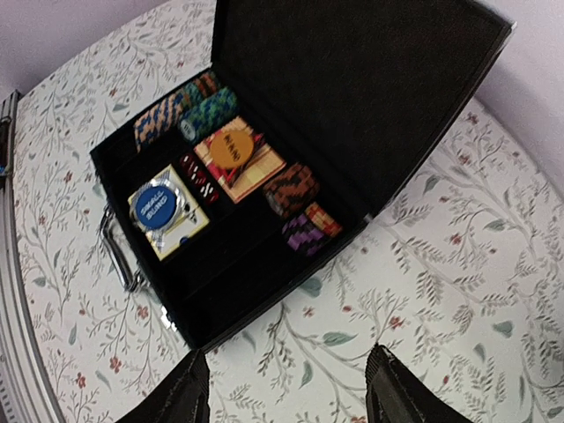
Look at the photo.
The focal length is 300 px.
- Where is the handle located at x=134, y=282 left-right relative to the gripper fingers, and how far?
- 0.158 m left
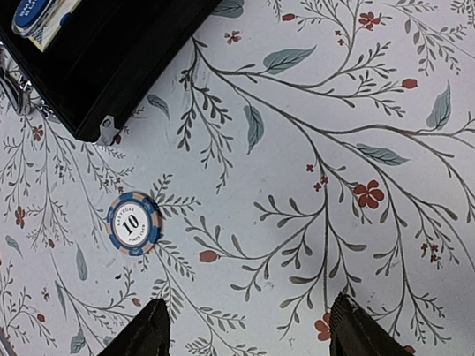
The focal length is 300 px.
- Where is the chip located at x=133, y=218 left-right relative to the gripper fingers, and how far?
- 0.070 m left
